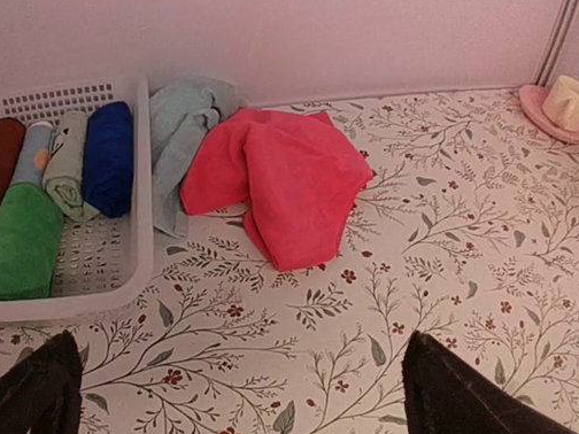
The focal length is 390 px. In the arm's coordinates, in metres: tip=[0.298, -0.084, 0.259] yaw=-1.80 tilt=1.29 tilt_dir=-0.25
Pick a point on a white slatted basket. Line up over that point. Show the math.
White slatted basket: at (105, 255)
Going straight down, the gripper lands: below the image
Gap right in the image ≈ -0.139 m
Gap up in the image ≈ 0.203 m
Image right, in the arm's axes = (cos(yaw), sin(yaw)) = (cos(-1.80), sin(-1.80)) = (-0.227, -0.974)
Image up, in the arm's axes = (-sin(yaw), cos(yaw)) = (0.974, -0.227)
Move = gap right · image right + gap up · image up = -0.139 · (-0.227, -0.974) + 0.203 · (0.974, -0.227) = (0.229, 0.089) m
Goal = tip + move = (0.298, -0.084) + (0.229, 0.089) = (0.527, 0.005) m
Length of the move = √(0.229² + 0.089²) = 0.246 m
Lined up to begin with (within 0.02 m)? 0.246 ≥ 0.02, so no
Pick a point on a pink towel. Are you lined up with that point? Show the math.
Pink towel: at (288, 165)
Going straight down, the gripper lands: below the image
Gap right in the image ≈ 0.065 m
Gap up in the image ≈ 0.303 m
Image right, in the arm's axes = (cos(yaw), sin(yaw)) = (cos(-1.80), sin(-1.80)) = (-0.227, -0.974)
Image up, in the arm's axes = (-sin(yaw), cos(yaw)) = (0.974, -0.227)
Move = gap right · image right + gap up · image up = 0.065 · (-0.227, -0.974) + 0.303 · (0.974, -0.227) = (0.280, -0.132) m
Goal = tip + move = (0.298, -0.084) + (0.280, -0.132) = (0.578, -0.216) m
Length of the move = √(0.280² + (-0.132)²) = 0.310 m
Lined up (within 0.02 m)? 0.310 ≥ 0.02, so no
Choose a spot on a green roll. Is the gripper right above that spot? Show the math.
Green roll: at (18, 263)
Going straight down, the gripper lands: below the image
Gap right in the image ≈ -0.202 m
Gap up in the image ≈ 0.144 m
Image right, in the arm's axes = (cos(yaw), sin(yaw)) = (cos(-1.80), sin(-1.80)) = (-0.227, -0.974)
Image up, in the arm's axes = (-sin(yaw), cos(yaw)) = (0.974, -0.227)
Move = gap right · image right + gap up · image up = -0.202 · (-0.227, -0.974) + 0.144 · (0.974, -0.227) = (0.186, 0.164) m
Goal = tip + move = (0.298, -0.084) + (0.186, 0.164) = (0.484, 0.080) m
Length of the move = √(0.186² + 0.164²) = 0.248 m
Lined up (within 0.02 m)? 0.248 ≥ 0.02, so no
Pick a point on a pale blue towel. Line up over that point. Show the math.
Pale blue towel: at (187, 108)
Going straight down, the gripper lands: below the image
Gap right in the image ≈ -0.060 m
Gap up in the image ≈ 0.381 m
Image right, in the arm's axes = (cos(yaw), sin(yaw)) = (cos(-1.80), sin(-1.80)) = (-0.227, -0.974)
Image up, in the arm's axes = (-sin(yaw), cos(yaw)) = (0.974, -0.227)
Move = gap right · image right + gap up · image up = -0.060 · (-0.227, -0.974) + 0.381 · (0.974, -0.227) = (0.385, -0.028) m
Goal = tip + move = (0.298, -0.084) + (0.385, -0.028) = (0.683, -0.112) m
Length of the move = √(0.385² + (-0.028)²) = 0.386 m
Lined up to begin with (within 0.02 m)? 0.386 ≥ 0.02, so no
